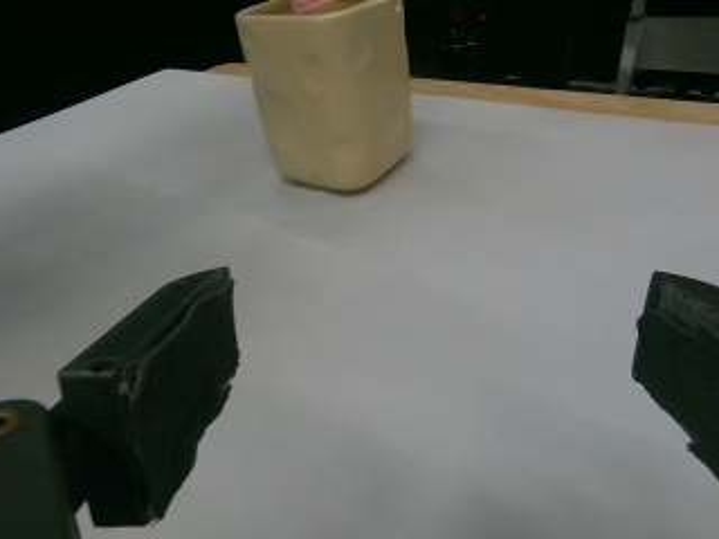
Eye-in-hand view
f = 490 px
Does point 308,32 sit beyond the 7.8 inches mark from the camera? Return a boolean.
true
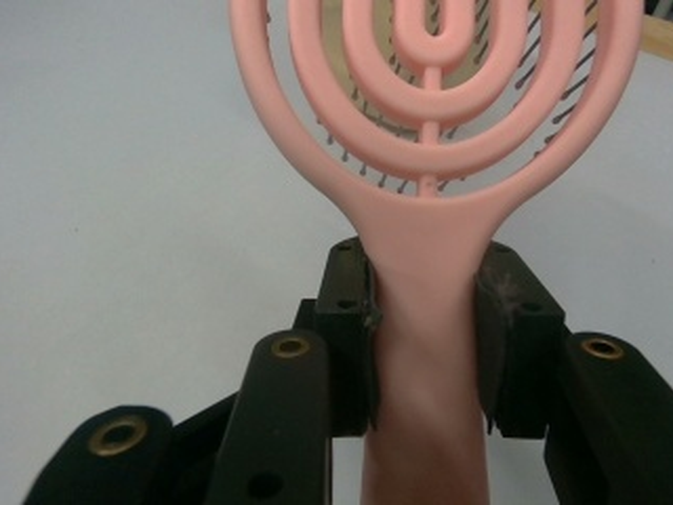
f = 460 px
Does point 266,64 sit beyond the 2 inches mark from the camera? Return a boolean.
true
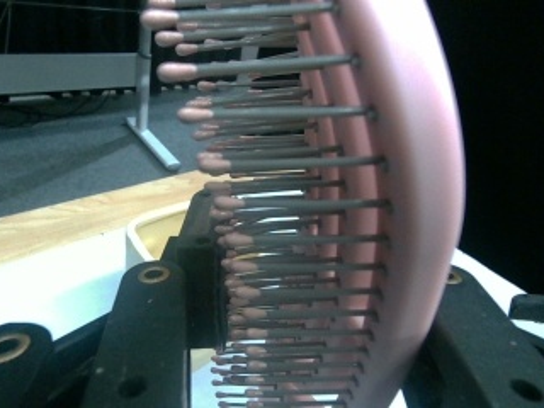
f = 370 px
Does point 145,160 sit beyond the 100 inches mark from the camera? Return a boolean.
false
